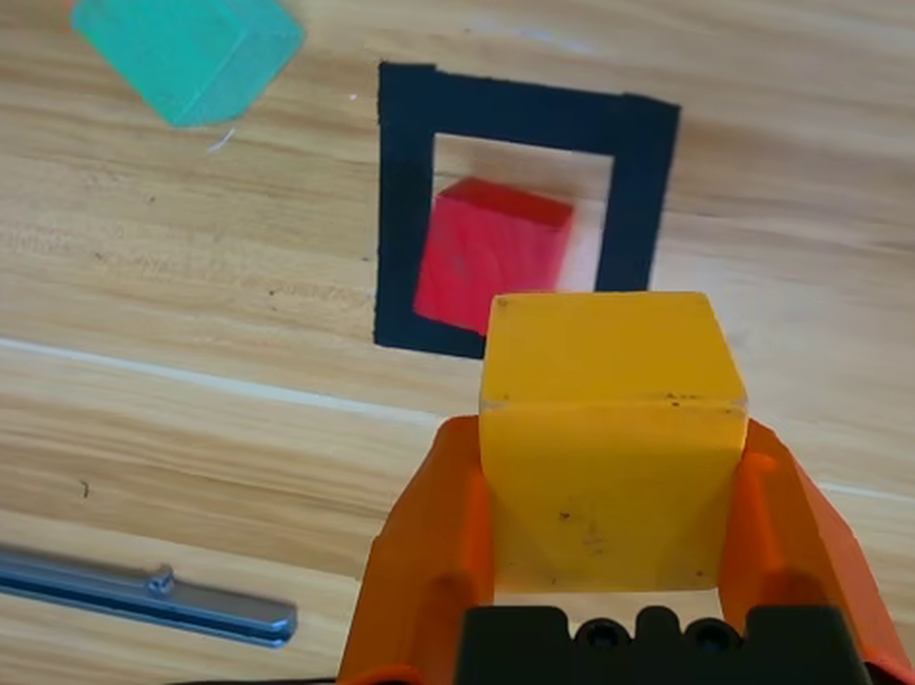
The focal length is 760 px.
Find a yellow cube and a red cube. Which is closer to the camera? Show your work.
Yellow cube: at (612, 392), depth ≈ 11.8 cm
Red cube: at (497, 240), depth ≈ 23.1 cm
Compare the depths: 11.8 < 23.1
Closer to the camera: yellow cube
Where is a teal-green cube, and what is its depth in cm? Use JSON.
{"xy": [174, 8], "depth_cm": 21.5}
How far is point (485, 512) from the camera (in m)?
0.121
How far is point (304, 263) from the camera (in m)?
0.287
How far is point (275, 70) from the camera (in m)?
0.254
